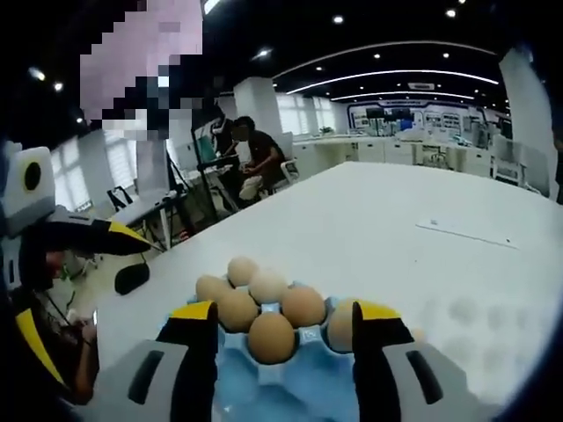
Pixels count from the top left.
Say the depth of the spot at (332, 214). 41.8 centimetres.
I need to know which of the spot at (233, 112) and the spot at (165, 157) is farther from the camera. The spot at (233, 112).
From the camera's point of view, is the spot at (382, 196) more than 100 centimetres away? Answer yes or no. No.
